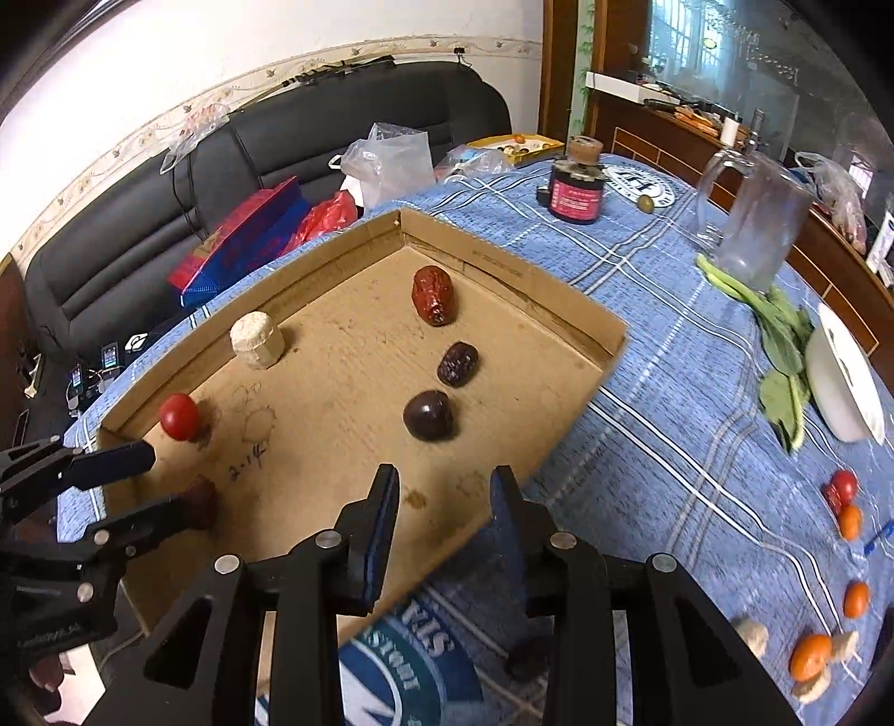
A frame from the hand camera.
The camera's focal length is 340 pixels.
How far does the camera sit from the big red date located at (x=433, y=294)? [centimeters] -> Roughly 21.0 cm from the viewpoint.
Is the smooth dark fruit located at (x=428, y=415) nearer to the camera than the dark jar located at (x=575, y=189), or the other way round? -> That would be the smooth dark fruit.
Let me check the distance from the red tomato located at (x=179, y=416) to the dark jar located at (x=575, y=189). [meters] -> I'd say 0.370 m.
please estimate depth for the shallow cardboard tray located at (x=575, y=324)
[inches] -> 7.6 in, roughly.
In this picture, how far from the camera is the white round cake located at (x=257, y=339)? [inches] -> It's about 7.5 in away.
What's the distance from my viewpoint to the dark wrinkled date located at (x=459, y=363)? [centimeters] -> The camera is 18.5 cm from the dark wrinkled date located at (x=459, y=363).
